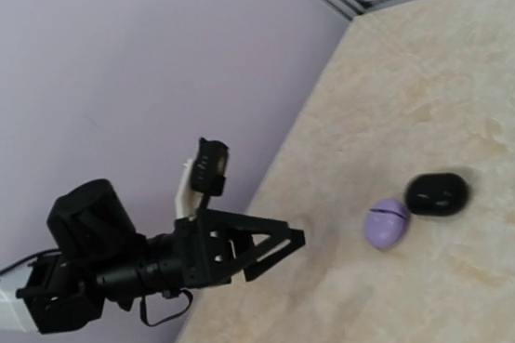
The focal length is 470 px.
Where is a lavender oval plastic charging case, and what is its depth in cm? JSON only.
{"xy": [387, 218], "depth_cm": 44.0}
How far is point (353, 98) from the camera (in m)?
0.67
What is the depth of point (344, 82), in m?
0.71
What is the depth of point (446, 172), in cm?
43.2
